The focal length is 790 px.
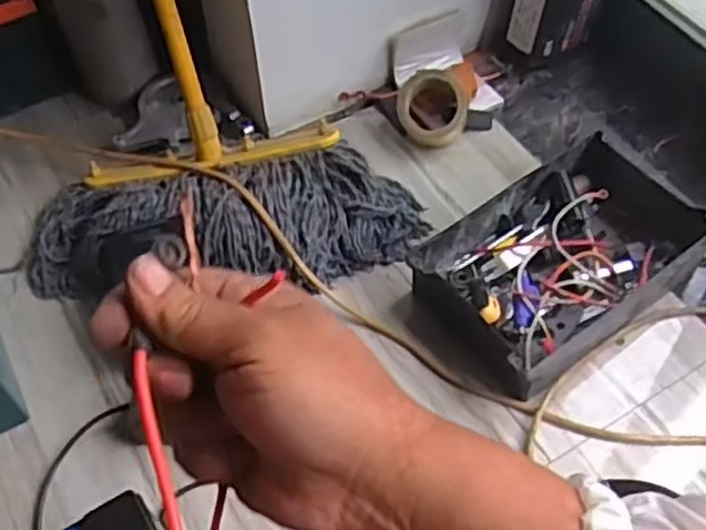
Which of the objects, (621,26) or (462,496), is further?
(621,26)

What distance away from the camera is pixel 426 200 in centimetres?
110.0

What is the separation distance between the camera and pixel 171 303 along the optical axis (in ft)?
0.925

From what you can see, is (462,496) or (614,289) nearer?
(462,496)

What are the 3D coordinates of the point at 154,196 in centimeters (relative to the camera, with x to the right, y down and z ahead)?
(-25.3, -8.7, 102.4)

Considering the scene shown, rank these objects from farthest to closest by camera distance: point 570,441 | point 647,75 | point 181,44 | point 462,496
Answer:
point 647,75 → point 181,44 → point 570,441 → point 462,496

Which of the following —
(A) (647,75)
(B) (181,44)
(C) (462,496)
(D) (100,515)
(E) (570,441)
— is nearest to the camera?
(C) (462,496)

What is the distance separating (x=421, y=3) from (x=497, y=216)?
35.4 centimetres

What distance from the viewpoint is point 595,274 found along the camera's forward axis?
0.981 meters

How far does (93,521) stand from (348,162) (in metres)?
0.566

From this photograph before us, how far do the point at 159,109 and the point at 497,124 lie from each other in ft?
1.653

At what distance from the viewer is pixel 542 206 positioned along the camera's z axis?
1.041 meters

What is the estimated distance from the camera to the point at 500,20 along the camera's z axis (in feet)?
4.057

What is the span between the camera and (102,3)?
1.143 m

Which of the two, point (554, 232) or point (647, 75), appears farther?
point (647, 75)

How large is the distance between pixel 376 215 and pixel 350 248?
0.181ft

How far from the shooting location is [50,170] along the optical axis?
1.172 meters

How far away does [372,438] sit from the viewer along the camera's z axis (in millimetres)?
261

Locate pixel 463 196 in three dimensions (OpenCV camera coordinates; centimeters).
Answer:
(15.4, -9.4, 109.6)

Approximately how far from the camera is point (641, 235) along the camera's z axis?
1.040 m

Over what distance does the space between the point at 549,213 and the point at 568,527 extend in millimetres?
807

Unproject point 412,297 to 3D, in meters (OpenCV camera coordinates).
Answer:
(0.077, 0.042, 1.014)

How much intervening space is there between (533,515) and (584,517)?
17mm
